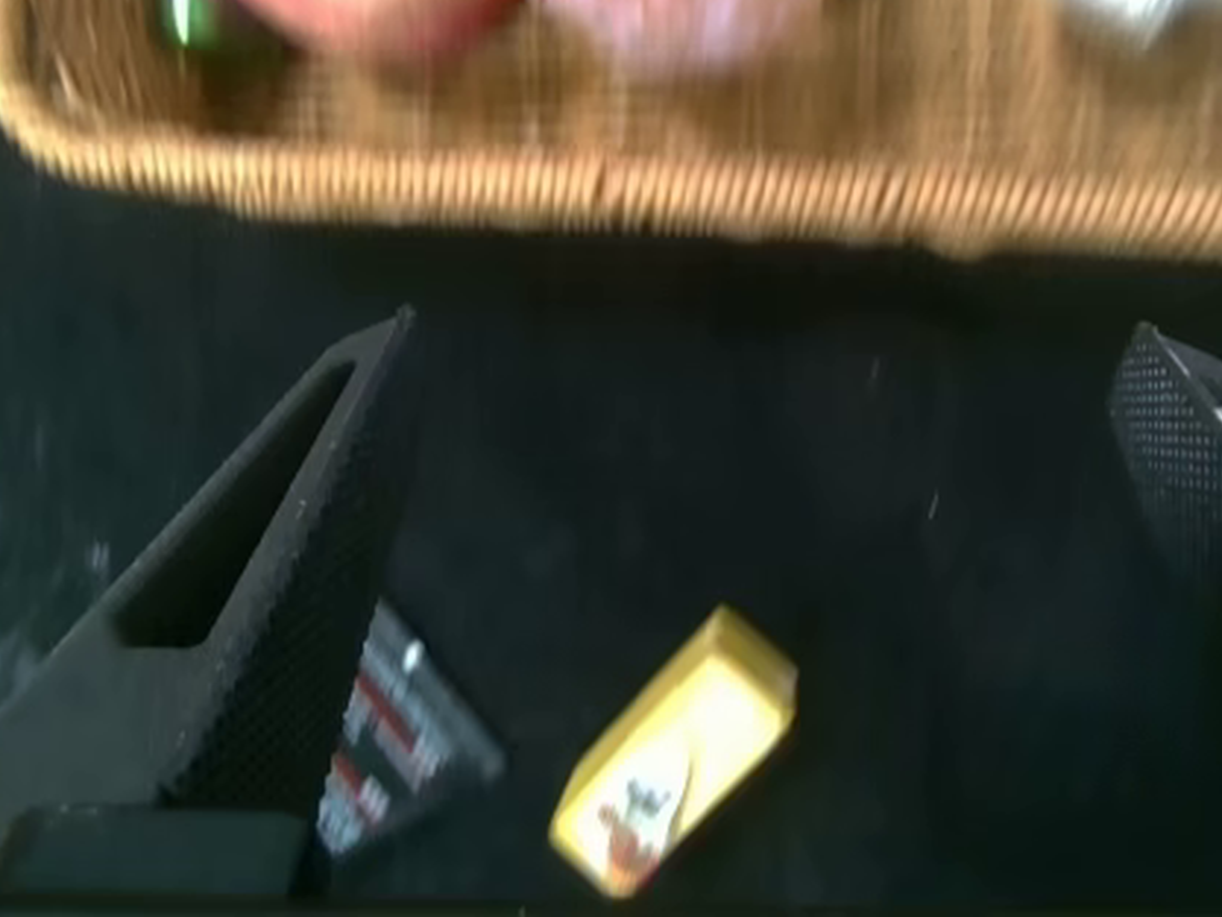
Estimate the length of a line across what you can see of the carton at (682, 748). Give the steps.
Physical size: about 7.1 cm
Edge pixels: (576, 867), (772, 649)
Size in pixels = sqrt((772 - 576)^2 + (867 - 649)^2) = 293 px
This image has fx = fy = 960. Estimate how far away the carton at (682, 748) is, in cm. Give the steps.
Distance = focal length * physical size / size in pixels = 960 * 7.1 / 293 = 23.3 cm
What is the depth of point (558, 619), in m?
0.264
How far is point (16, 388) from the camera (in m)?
0.275
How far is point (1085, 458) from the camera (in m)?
0.245
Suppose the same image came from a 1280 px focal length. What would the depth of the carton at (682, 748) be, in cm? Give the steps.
Distance = focal length * physical size / size in pixels = 1280 * 7.1 / 293 = 31.0 cm
